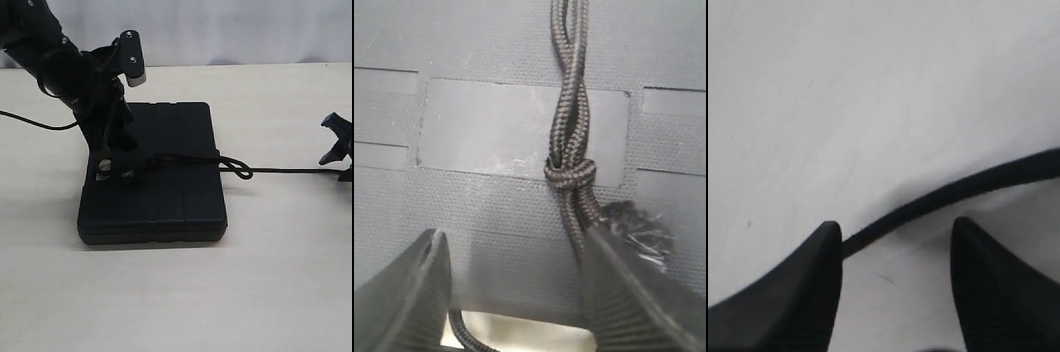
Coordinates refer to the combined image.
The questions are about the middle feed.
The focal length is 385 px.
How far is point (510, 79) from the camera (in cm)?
18.1
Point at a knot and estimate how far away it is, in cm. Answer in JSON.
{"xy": [571, 171], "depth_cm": 16.6}
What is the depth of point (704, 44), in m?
0.172
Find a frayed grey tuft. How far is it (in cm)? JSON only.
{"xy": [638, 234], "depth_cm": 16.3}
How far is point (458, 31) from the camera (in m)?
0.186
